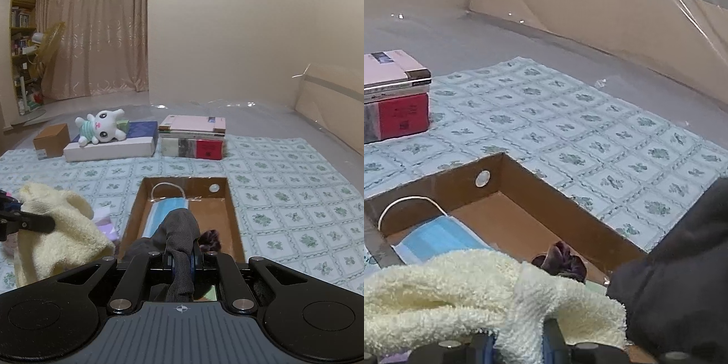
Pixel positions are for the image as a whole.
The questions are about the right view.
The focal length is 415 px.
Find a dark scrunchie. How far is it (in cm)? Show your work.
Location: (560, 260)
Edge pixels: (547, 252), (586, 275)
Apparent span = √((586 - 547)² + (275 - 252)²) = 45 px
Real span ≈ 5.1 cm
Distance from the camera = focal length × real span / apparent span = 415 × 5.1 / 45 = 47.0 cm
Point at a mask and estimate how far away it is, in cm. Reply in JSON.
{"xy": [437, 240], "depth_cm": 46.5}
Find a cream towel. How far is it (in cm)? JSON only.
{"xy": [443, 302], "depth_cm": 13.2}
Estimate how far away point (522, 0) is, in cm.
153.7
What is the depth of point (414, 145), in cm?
67.6
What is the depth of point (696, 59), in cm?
116.7
